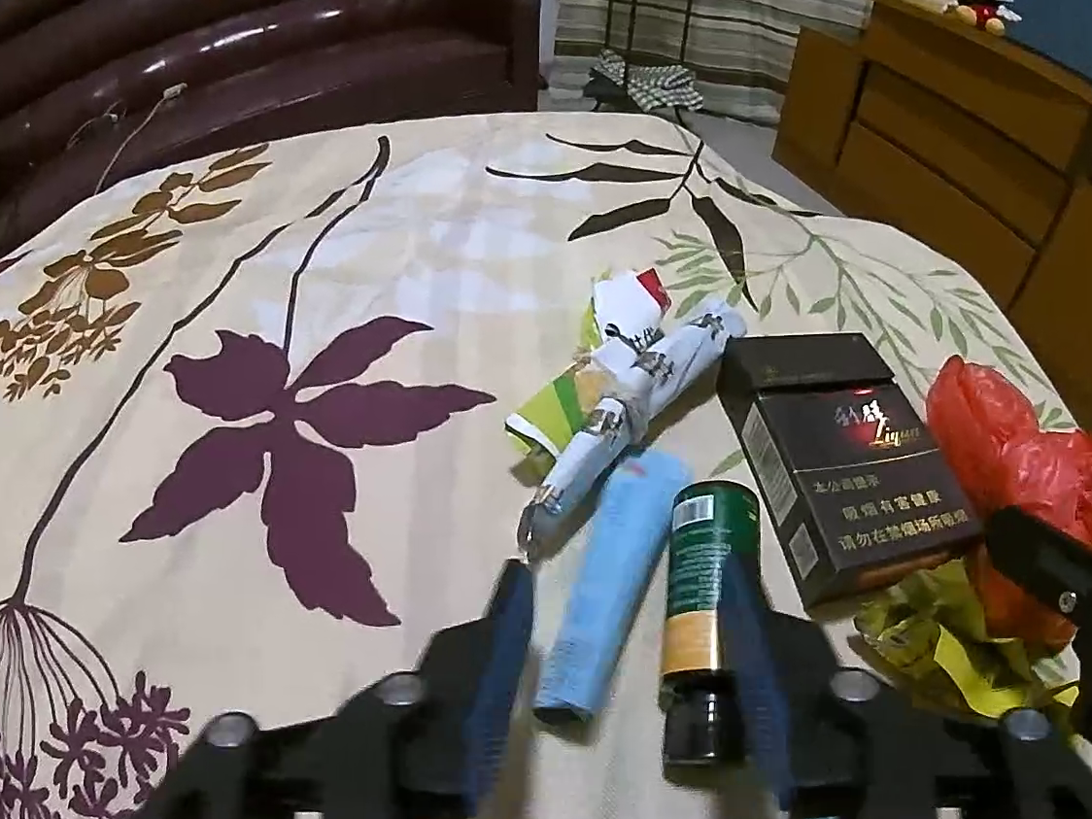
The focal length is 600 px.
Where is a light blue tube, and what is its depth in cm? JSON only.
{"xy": [630, 527], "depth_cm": 15.4}
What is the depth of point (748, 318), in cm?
23.4
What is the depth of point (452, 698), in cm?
7.7
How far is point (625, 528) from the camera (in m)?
0.15
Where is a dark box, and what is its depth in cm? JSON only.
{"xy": [862, 500], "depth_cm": 15.4}
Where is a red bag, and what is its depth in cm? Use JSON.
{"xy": [986, 429], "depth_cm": 16.7}
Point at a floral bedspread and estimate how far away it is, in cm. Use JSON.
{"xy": [182, 464], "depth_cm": 15.8}
